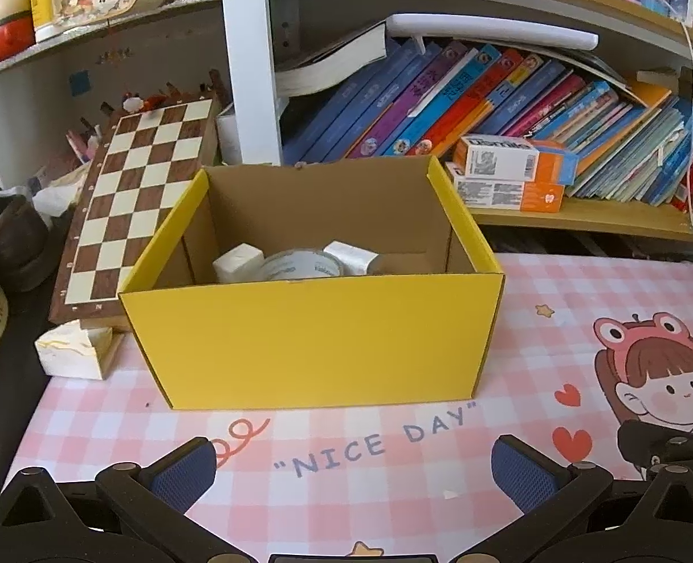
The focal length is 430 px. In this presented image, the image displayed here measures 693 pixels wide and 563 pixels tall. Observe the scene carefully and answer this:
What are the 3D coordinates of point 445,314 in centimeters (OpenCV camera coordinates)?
(6.0, 2.0, 25.4)

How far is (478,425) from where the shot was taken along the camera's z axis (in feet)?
0.953

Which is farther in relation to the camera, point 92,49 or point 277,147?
point 92,49

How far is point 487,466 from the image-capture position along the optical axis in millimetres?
261

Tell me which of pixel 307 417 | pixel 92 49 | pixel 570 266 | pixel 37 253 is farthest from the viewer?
pixel 92 49

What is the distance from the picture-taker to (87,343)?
323mm

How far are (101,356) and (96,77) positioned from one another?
553 millimetres

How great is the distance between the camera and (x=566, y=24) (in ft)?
1.769

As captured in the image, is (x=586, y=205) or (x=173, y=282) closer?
(x=173, y=282)

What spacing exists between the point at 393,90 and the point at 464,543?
0.457 meters

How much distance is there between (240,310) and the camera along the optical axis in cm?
24.8

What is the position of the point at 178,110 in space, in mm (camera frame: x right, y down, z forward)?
(-196, -207, 449)

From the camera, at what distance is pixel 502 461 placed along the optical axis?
119 millimetres

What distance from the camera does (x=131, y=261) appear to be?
1.198 feet

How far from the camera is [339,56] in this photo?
39.8 cm

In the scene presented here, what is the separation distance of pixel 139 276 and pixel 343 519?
0.207 meters

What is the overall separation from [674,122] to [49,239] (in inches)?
32.20

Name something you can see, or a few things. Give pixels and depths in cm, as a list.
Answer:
- small white box (72, 349): 32.1 cm
- pink checked mat (354, 444): 28.1 cm
- chessboard (140, 200): 39.4 cm
- yellow cardboard box (314, 342): 26.6 cm
